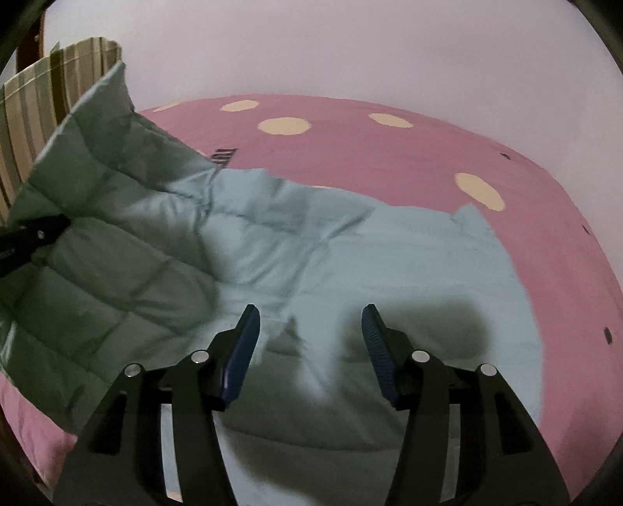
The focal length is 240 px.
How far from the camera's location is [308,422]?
116 millimetres

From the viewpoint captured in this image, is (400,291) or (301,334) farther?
(400,291)

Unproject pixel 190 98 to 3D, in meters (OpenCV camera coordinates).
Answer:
(-0.451, -0.570, 0.665)

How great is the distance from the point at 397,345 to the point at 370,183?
278 mm

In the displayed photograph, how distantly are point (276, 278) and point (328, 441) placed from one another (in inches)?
4.99

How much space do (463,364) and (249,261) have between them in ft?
0.614

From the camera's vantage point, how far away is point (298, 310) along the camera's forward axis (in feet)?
0.564

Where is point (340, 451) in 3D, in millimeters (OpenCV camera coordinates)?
(16, 115, 103)

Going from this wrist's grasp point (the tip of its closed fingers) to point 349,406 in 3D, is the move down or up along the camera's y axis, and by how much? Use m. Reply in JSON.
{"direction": "down", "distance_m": 0.056}

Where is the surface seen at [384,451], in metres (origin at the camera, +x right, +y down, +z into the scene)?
(0.042, 0.117, 0.101)

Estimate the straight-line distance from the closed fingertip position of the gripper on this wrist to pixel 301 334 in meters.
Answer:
0.036

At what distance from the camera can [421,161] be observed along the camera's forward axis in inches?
14.98

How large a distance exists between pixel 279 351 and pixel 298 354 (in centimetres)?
1.3

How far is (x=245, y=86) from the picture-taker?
2.062ft

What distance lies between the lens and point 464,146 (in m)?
0.469

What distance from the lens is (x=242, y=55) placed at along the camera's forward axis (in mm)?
545

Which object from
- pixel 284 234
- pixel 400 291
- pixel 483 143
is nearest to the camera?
pixel 400 291

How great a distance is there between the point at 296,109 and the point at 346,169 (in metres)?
0.305

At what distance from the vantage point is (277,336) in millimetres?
156

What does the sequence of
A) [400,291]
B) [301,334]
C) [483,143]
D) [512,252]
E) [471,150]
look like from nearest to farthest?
[301,334]
[400,291]
[512,252]
[471,150]
[483,143]

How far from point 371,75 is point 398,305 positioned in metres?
0.687

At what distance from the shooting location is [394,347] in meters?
0.081

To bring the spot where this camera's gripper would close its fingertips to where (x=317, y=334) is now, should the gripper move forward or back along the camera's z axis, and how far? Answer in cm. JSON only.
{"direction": "forward", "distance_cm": 2.9}

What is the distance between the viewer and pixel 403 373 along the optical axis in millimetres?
69

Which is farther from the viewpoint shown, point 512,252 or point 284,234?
point 512,252

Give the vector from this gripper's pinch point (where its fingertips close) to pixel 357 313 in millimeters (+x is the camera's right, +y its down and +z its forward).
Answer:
(31, 7, 37)

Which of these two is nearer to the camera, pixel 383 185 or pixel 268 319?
pixel 268 319
